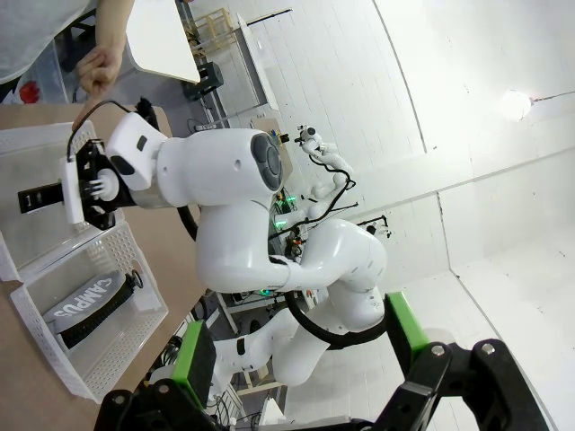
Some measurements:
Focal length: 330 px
Could you estimate how much farther the spot at <482, 226> is from the camera than the spot at <103, 193>? Use metres.
Answer: 3.63 m
farther from camera: the spot at <146, 127> or the spot at <39, 219>?
Answer: the spot at <39, 219>
If you measured straight from the spot at <482, 226> to the spot at <146, 127> with a ruler, what would you get? Use metres.
Answer: 4.60 m
how far away is the spot at <462, 20> from the camera in this shot
Use metres.
Answer: 3.11 m
What is the distance between the camera and the spot at <348, 75>? Use metres.
Answer: 3.63 m
The spot at <454, 189> is less than 6.7 m from camera, true?
Answer: yes
